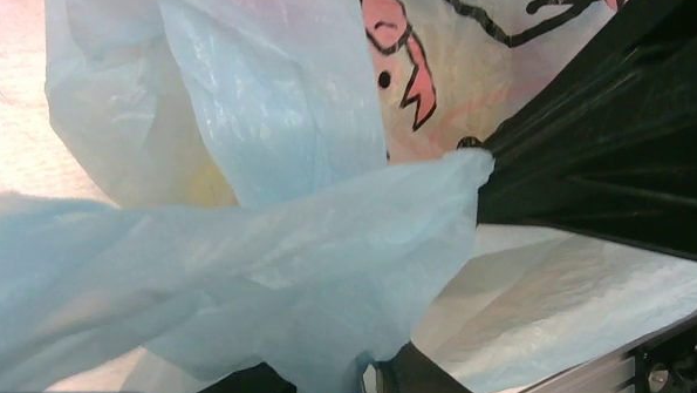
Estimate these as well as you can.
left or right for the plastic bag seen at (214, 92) left
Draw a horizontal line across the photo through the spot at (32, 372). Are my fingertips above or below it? above
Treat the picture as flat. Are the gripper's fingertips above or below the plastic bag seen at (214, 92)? below
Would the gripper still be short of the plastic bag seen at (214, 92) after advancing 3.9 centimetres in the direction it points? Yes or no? no
